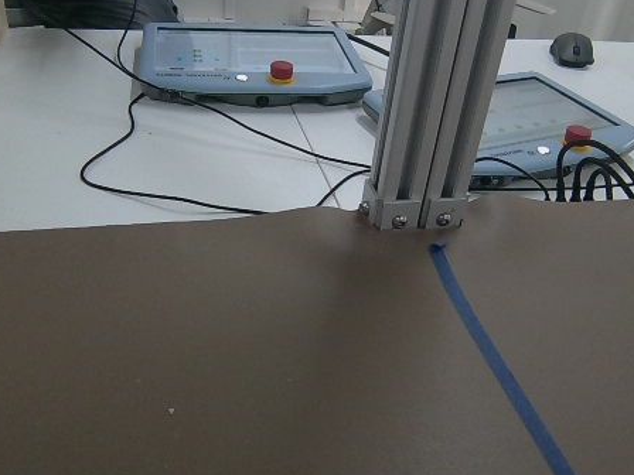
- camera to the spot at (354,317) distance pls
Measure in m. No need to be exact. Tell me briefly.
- Approximately 0.38 m.
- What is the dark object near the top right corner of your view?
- It is a computer mouse.
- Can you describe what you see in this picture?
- A brown-covered surface with a strip of blue tape lies in front of a metal post, with two blue-grey control panels with red buttons and some black cables on a white table behind it.
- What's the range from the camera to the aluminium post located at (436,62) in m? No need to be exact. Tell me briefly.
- Its depth is about 0.38 m.
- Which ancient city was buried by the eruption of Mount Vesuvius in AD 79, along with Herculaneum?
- Pompeii
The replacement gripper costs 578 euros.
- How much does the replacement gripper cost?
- It costs 578 euros.
